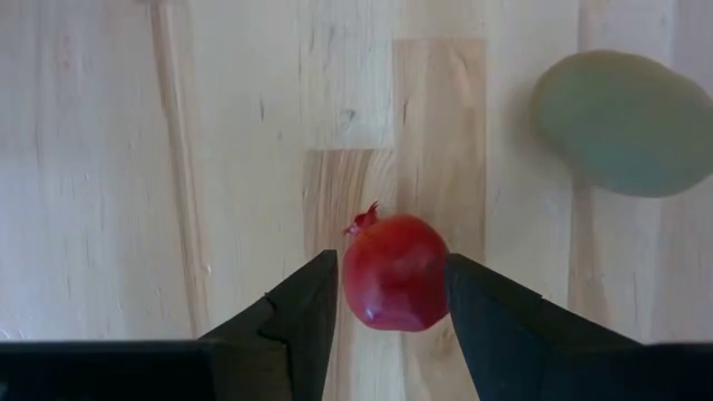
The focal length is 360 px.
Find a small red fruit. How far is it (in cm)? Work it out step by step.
Pixel: (397, 252)
Endpoints: (394, 330), (396, 215)
Apparent span = √((396 − 394)² + (330 − 215)²) = 115 px
True span ≈ 4.4 cm
Depth = focal length × true span / apparent span = 360 × 4.4 / 115 = 13.8 cm
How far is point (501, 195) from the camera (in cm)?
17.1
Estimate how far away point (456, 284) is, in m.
0.096
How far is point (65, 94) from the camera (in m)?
0.152
